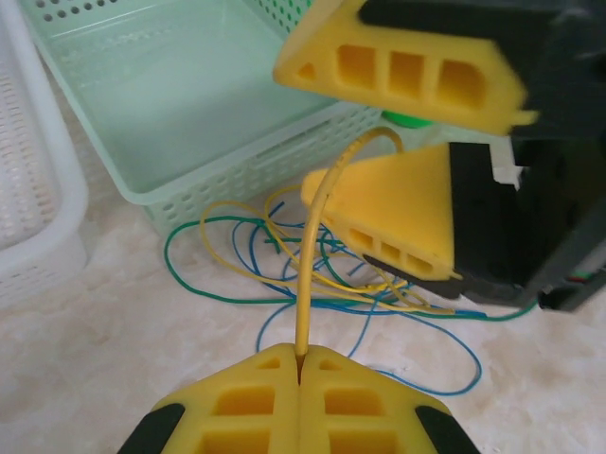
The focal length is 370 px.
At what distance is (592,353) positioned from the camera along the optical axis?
0.296 m

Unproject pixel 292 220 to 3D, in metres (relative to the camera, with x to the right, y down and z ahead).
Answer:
(-0.004, -0.008, 0.334)

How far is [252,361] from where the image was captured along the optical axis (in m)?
0.081

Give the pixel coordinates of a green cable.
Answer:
(179, 278)

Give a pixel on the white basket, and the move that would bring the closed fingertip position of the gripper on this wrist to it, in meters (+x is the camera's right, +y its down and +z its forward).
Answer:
(28,189), offset (-0.235, -0.070, 0.229)

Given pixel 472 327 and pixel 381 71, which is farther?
pixel 472 327

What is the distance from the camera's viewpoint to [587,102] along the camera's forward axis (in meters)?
0.064

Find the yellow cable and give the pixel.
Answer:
(311,256)

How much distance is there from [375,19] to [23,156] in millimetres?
380

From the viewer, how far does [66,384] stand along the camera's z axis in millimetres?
260

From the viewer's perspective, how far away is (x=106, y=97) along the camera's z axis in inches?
15.13

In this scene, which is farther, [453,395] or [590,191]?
[453,395]

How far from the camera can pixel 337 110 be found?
0.291 m

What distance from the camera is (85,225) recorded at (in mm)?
318

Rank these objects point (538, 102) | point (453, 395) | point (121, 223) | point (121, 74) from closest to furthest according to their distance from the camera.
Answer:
point (538, 102) < point (453, 395) < point (121, 223) < point (121, 74)

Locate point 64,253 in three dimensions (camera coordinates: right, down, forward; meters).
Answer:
(-0.154, 0.015, 0.245)

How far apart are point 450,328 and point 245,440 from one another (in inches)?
10.90

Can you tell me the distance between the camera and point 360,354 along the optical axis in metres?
0.284

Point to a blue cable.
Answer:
(443, 330)

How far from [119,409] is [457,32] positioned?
291 millimetres

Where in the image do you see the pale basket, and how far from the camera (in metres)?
(190,105), 0.388 metres

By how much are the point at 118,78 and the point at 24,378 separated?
0.995ft
